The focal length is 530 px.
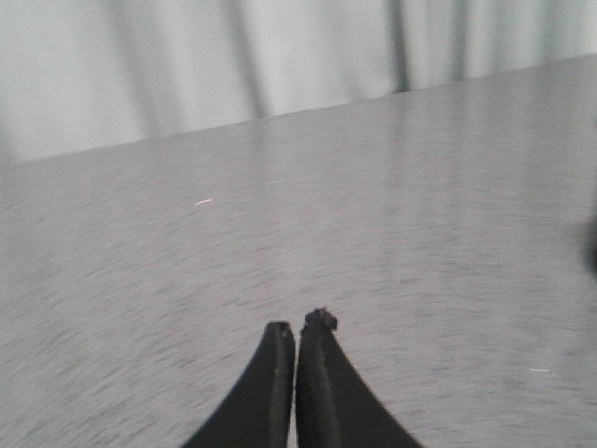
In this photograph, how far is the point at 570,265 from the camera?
13.93 inches

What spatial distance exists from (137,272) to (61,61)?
0.300m

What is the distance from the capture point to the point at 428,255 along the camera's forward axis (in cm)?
37.2

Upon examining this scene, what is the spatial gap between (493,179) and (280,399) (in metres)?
0.440

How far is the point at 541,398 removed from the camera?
0.257 m

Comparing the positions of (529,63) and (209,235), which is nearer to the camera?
(209,235)

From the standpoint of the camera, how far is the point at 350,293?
0.335 m

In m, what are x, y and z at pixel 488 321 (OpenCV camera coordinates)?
(0.109, 0.056, 0.307)

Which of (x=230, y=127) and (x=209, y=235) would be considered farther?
(x=230, y=127)

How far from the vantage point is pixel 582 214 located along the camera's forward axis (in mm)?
416

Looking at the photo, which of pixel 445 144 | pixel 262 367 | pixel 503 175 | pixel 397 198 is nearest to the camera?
pixel 262 367

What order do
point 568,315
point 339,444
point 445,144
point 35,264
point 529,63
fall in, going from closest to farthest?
point 339,444
point 568,315
point 35,264
point 445,144
point 529,63

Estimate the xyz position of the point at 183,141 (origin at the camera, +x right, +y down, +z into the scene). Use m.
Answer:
(-0.133, -0.095, 0.605)

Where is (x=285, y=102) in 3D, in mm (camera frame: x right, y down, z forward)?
(-18, -158, 687)

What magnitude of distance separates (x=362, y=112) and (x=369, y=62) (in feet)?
0.411

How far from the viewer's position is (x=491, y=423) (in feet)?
0.804

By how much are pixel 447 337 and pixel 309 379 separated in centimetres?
22.3

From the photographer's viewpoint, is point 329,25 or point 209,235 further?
point 329,25

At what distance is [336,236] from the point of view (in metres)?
0.400

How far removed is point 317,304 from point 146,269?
0.127 metres

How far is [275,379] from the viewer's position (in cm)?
8.8

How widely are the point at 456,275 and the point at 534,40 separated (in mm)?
672

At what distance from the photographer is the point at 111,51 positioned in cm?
56.1
